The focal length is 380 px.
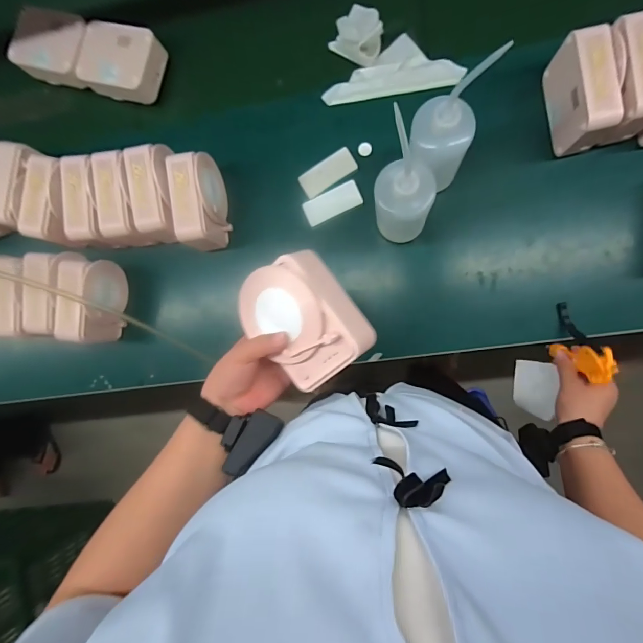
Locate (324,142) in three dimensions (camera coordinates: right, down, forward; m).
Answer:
(0.008, -0.288, 0.631)

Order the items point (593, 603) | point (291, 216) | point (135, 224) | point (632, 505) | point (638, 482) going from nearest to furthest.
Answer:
point (593, 603) → point (632, 505) → point (135, 224) → point (291, 216) → point (638, 482)

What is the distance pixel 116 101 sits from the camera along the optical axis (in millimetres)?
685

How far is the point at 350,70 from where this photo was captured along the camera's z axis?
62.3 cm

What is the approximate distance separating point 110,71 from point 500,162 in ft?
2.067

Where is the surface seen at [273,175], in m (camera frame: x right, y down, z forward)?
(-0.079, -0.245, 0.659)

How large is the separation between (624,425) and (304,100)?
1.573 m

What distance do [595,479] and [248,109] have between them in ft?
2.368

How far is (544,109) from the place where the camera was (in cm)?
57.2

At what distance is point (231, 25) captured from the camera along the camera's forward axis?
658 millimetres

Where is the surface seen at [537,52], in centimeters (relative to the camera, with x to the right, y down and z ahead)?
(31.9, -39.3, 56.0)

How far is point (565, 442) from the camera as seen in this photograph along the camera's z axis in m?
0.482

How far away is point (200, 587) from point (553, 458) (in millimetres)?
486

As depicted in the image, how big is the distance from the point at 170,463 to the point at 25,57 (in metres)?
0.696

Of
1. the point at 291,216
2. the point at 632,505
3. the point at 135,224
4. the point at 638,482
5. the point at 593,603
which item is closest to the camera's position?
the point at 593,603

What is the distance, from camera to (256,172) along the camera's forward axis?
0.663 m

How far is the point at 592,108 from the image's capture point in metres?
0.469

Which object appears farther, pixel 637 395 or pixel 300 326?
pixel 637 395

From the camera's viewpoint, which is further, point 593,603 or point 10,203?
point 10,203

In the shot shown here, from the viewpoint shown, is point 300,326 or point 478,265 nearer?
point 300,326

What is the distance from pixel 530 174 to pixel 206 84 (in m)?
0.542

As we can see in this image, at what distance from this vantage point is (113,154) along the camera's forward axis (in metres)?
0.576

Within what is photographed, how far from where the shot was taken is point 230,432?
0.390 metres
